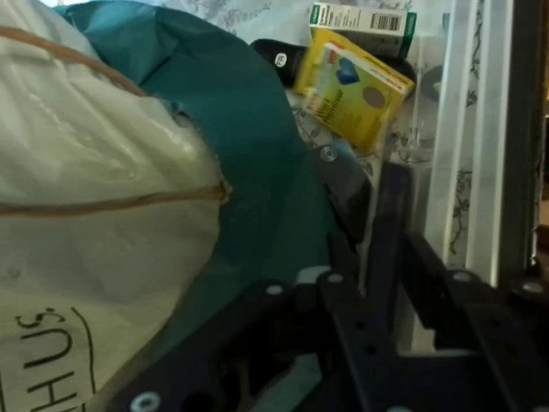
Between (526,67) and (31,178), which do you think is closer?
(31,178)

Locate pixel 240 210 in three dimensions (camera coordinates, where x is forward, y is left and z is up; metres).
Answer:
(0.175, 0.014, -0.002)

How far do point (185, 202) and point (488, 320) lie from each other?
10.4 centimetres

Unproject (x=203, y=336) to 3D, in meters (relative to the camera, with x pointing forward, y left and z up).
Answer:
(0.101, 0.017, -0.031)

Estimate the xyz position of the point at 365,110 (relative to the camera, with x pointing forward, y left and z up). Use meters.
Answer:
(0.377, -0.083, 0.087)

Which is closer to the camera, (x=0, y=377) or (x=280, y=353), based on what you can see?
(x=280, y=353)

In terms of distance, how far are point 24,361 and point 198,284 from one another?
6.1cm

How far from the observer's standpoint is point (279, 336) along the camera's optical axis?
0.117m

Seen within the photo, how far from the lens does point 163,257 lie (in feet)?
0.504

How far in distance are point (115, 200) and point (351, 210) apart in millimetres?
224

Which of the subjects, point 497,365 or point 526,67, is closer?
point 497,365

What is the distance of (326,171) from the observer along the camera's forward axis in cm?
35.5

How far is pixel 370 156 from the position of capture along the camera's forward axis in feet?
1.261

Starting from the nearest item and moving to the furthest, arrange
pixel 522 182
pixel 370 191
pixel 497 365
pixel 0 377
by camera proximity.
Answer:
1. pixel 497 365
2. pixel 0 377
3. pixel 522 182
4. pixel 370 191

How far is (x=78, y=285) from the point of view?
14.6 cm

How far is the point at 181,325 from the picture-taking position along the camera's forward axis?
0.537 feet

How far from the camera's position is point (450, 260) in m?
0.168

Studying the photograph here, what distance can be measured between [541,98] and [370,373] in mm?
291

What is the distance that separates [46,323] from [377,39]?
15.02 inches

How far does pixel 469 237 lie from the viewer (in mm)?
166

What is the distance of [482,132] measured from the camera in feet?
0.560

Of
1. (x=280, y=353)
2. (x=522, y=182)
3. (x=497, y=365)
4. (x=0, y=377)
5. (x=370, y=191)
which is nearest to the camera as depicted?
(x=497, y=365)

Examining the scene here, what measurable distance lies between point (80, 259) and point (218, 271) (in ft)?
0.158
